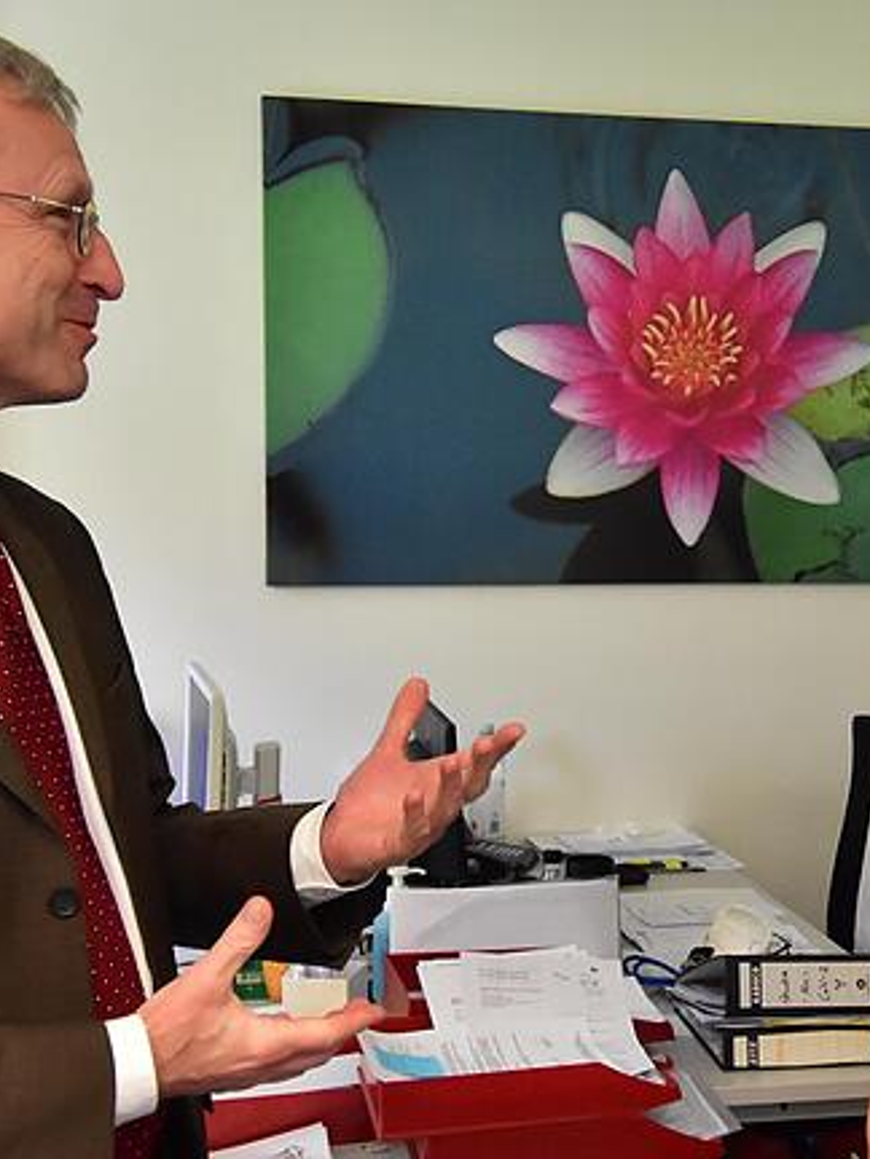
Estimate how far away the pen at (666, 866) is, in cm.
292.4
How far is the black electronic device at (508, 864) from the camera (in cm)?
259.8
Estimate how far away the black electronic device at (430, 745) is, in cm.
241.8
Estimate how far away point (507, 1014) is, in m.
1.794
